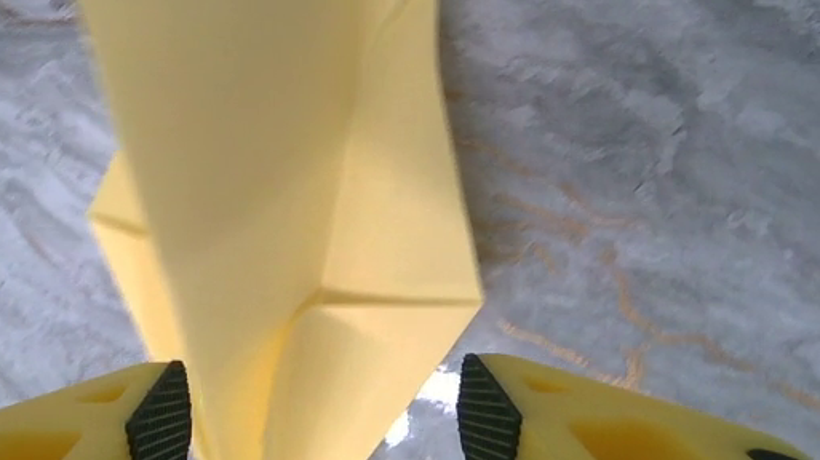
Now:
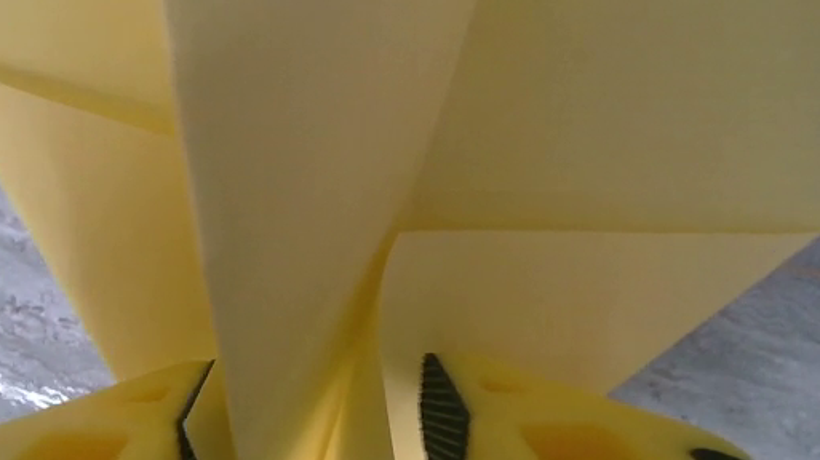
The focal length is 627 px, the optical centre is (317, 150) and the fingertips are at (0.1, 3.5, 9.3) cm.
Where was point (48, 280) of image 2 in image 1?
[141, 335]
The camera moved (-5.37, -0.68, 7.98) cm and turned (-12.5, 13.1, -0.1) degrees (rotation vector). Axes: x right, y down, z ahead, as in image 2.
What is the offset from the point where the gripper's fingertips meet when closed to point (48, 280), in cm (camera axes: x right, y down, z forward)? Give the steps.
In image 1: (141, 335)
Lens distortion: small
Corrected for the turn = (141, 335) rotated by (12.5, -13.1, 0.1) degrees = (-17, 203)
Parallax in y = 203 - 280 = -77 px
Pixels from centre = 203 - 150 = 53 px
Depth = (focal length × move down - pixels from centre × move ahead) / parallax = (627 × (-0.68) - 53 × 7.98) / (-77) = (-426.36 - 422.94) / (-77) = -849.3 / (-77) = 11.0 cm
Right of the camera = (x - centre x) × depth / focal length = (48 - 317) × 11.0 / 627 = -4.7 cm
Down from the camera = (y - centre y) × depth / focal length = (280 - 150) × 11.0 / 627 = 2.3 cm
Offset = (right, down, depth) - fingertips = (-4.7, 2.3, 11.0) - (0.1, 3.5, 9.3) = (-4.8, -1.2, 1.7) cm
If I closed now, would that point be between the fingertips? no
